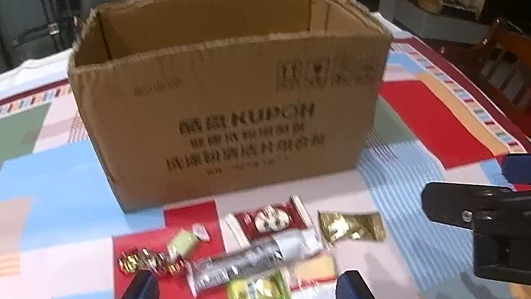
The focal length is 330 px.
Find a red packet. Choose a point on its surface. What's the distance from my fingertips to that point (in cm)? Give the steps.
Where the fingertips would meet: at (246, 276), depth ≈ 13.1 cm
Red packet: at (249, 224), depth ≈ 26.0 cm
Forward = object depth − fingertip depth = 26.0 − 13.1 = 12.9 cm
Right of the fingertips ≈ 0.2 cm
Down from the fingertips ≈ -0.8 cm
Distance = √(forward² + right² + down²) = √(12.9² + 0.2² + (-0.8)²) = 12.9 cm
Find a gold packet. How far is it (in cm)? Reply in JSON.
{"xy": [335, 224], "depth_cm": 26.8}
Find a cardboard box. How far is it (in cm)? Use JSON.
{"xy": [202, 93], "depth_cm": 20.7}
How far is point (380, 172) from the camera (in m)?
0.311
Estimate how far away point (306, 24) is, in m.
0.325
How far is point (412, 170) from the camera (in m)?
0.314
